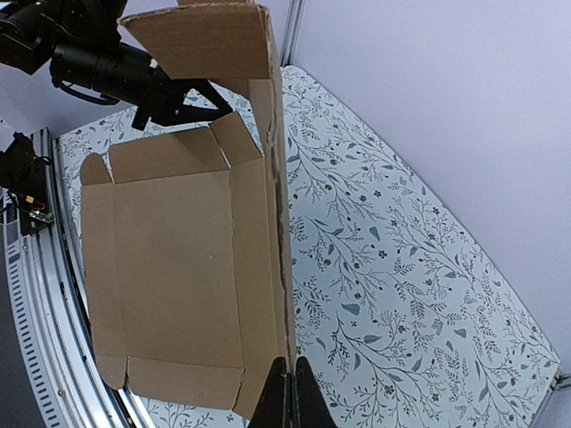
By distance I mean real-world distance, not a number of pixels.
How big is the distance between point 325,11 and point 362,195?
512 mm

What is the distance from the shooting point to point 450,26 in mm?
447

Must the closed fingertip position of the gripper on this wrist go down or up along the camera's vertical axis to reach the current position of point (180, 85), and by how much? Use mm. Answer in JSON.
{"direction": "up", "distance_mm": 174}

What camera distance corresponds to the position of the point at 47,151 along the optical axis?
1.807 feet

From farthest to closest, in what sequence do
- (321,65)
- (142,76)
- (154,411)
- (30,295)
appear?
(321,65) → (30,295) → (154,411) → (142,76)

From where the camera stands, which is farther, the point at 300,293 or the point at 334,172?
the point at 334,172

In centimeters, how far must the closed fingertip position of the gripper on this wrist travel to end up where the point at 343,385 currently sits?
37.9

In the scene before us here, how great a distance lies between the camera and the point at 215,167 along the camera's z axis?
352mm

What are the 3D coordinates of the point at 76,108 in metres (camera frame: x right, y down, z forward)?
(-0.527, -0.260, 0.606)

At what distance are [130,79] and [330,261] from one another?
41.0 cm

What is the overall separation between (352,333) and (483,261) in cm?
35.8

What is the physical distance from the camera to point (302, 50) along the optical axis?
832 millimetres

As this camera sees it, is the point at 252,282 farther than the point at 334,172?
No

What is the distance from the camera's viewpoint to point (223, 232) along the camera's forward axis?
355mm

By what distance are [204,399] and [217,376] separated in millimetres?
36

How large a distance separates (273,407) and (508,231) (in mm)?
648

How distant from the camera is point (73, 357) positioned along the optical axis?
34.6 centimetres

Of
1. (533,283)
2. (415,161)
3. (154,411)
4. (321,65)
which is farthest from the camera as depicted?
(321,65)

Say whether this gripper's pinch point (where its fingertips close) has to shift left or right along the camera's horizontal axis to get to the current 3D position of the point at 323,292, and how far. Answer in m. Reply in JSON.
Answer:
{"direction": "right", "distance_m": 0.058}

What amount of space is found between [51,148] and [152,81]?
0.551m

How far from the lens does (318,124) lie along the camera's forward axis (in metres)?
0.720

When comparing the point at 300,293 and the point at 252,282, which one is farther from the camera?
the point at 300,293

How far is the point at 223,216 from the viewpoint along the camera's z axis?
0.356 metres

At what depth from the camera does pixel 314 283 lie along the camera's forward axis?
48.9 cm

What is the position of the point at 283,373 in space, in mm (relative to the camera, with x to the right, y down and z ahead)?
(-1, 47, 80)

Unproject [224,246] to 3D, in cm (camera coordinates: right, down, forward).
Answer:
(-7.4, 4.0, 35.3)

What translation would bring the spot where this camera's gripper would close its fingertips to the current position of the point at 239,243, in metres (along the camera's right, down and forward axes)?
(-0.056, -0.016, 0.254)
